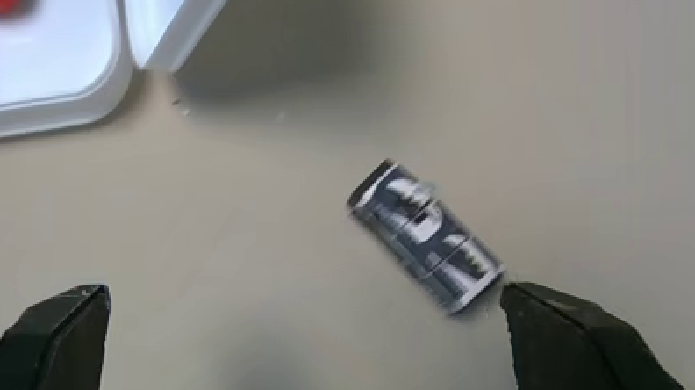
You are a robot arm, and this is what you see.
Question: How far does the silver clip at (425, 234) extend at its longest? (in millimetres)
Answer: 43 millimeters

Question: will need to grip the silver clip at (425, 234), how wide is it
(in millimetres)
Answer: 19 millimeters

